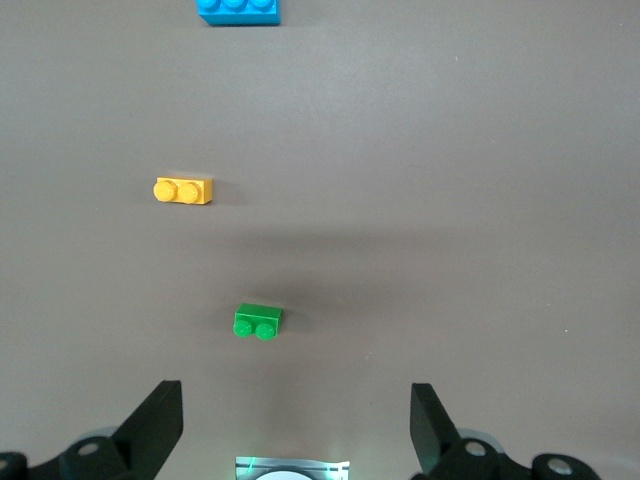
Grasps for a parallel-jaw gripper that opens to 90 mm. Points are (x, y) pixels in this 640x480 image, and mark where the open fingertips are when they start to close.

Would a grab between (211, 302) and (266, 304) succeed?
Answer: No

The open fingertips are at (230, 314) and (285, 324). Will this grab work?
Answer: Yes

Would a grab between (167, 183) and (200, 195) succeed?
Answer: No

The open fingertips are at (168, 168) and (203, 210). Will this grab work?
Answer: Yes

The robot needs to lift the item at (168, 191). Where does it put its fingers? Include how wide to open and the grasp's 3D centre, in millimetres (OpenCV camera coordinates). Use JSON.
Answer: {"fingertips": [[185, 170], [187, 207]], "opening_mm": 50, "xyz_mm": [-186, -75, 527]}

